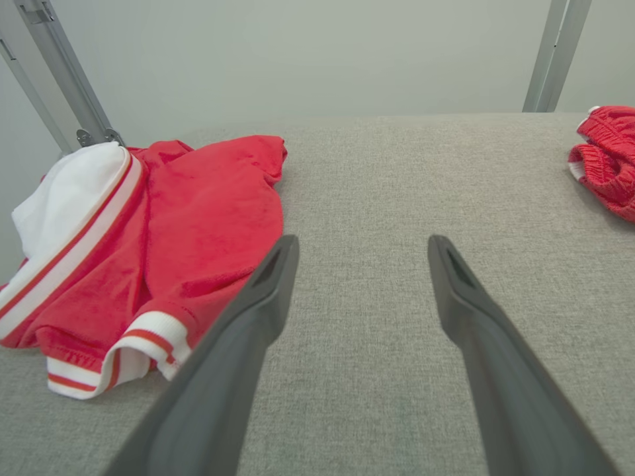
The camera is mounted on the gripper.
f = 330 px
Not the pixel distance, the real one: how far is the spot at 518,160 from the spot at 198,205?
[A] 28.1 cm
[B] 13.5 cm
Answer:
[A]
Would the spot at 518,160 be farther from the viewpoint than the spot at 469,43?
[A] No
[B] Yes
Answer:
[A]
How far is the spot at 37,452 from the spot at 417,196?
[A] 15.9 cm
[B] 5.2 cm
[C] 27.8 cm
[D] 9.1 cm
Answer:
[C]
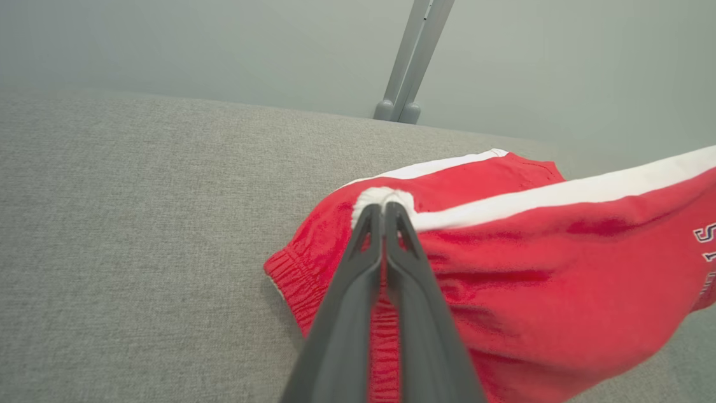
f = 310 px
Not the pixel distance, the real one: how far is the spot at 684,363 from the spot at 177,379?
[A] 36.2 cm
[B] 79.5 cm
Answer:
[A]
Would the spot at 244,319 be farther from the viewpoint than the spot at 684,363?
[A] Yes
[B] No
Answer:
[B]
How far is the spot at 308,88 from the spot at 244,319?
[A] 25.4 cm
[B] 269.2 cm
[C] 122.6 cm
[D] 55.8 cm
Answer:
[D]
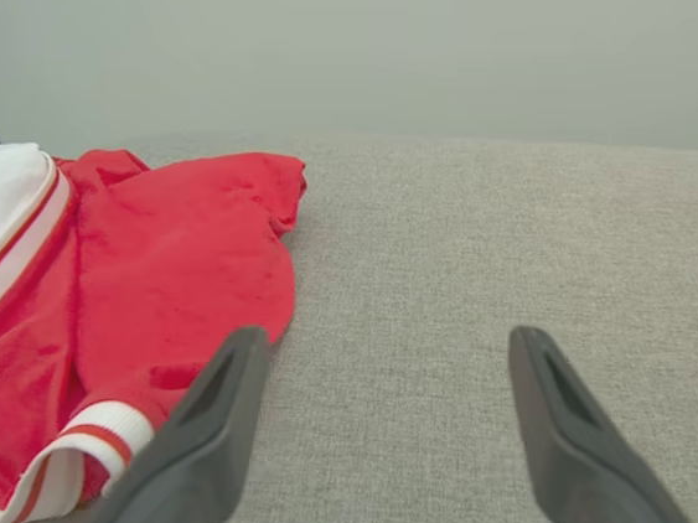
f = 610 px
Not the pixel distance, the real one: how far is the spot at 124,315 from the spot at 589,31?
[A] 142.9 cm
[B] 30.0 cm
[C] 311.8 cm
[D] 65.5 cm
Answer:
[D]
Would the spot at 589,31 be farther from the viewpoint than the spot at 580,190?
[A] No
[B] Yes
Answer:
[B]
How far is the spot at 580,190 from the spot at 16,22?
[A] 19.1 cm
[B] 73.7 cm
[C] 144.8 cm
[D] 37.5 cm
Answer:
[B]
